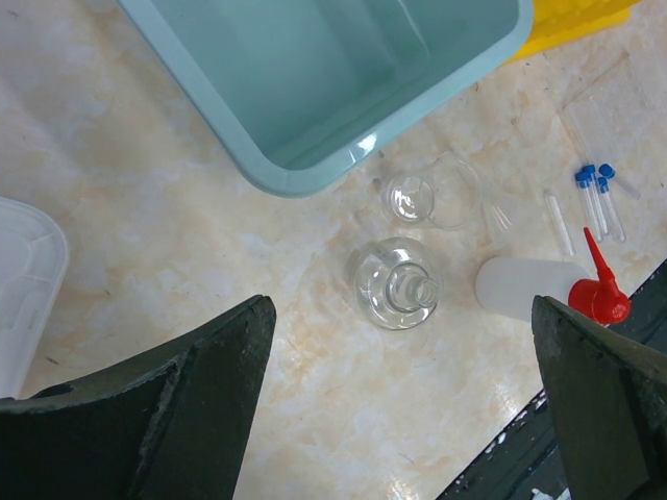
Operator: Which vertical rule-of-thirds line is the white lid nearer to: right or left? Answer in JSON.
Robot: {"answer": "left"}
Operator: Is the pixel column number of the white lid lower than that of the image's centre column? Answer in JSON.
Robot: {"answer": "yes"}
